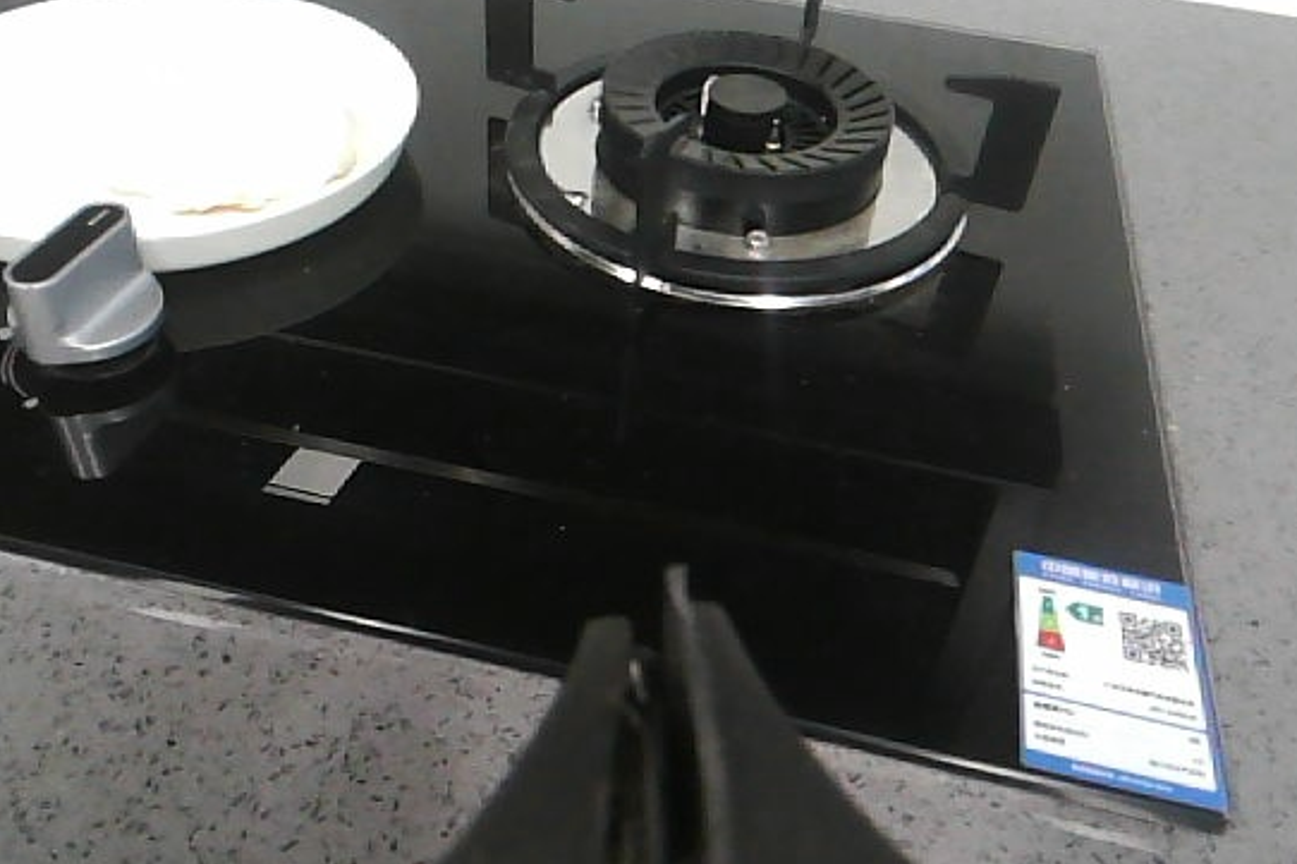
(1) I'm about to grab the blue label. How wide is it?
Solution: About 4.8 centimetres
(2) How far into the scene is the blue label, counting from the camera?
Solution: About 28.9 centimetres
